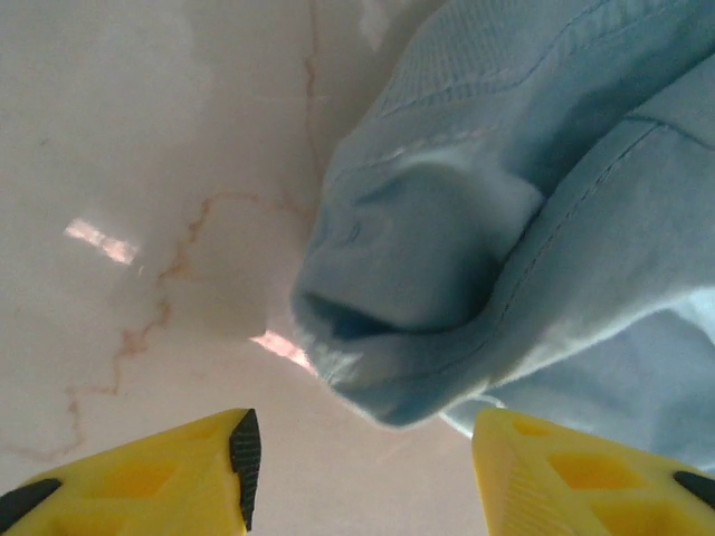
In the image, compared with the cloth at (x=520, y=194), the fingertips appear lower.
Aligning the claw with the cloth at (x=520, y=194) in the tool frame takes 0.033 m to the right and 0.045 m up.
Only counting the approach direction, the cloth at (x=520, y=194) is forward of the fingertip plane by 0.023 m.
